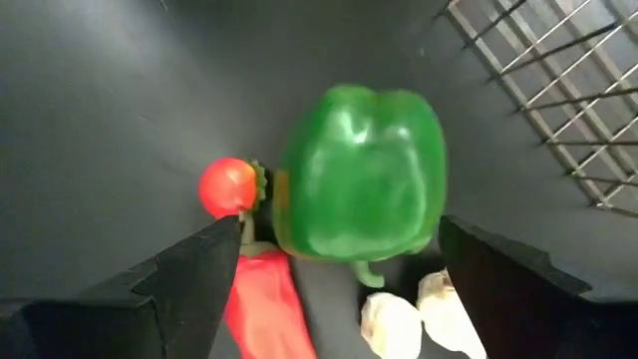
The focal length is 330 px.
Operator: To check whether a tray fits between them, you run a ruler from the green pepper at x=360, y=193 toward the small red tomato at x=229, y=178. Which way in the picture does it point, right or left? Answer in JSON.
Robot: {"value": "left"}
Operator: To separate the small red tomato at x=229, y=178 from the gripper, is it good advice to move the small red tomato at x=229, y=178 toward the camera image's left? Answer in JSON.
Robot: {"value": "yes"}
